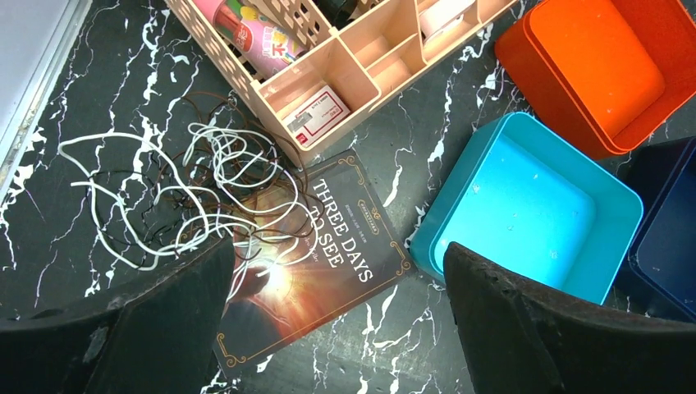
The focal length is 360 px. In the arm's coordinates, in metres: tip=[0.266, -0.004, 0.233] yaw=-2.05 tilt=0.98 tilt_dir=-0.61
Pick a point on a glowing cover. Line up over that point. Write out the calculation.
Glowing cover: at (328, 255)
Going straight down, the gripper lands at: (301, 236)
Gap right in the picture ≈ 0.027 m
Gap up in the picture ≈ -0.020 m
Picture right, in the arm's axes = (cos(yaw), sin(yaw)) = (cos(-2.05), sin(-2.05)) = (-0.461, -0.887)
Picture up, in the arm's axes = (-sin(yaw), cos(yaw)) = (0.887, -0.461)
Move = gap right * picture right + gap up * picture up = 0.027 * (-0.461, -0.887) + (-0.020) * (0.887, -0.461) = (-0.030, -0.015) m
New position = tip + move = (0.266, -0.004) + (-0.030, -0.015) = (0.236, -0.019) m
Distance to move = sqrt((-0.030)^2 + (-0.015)^2) = 0.034 m
Already lined up (within 0.02 m)? 0.034 >= 0.02, so no
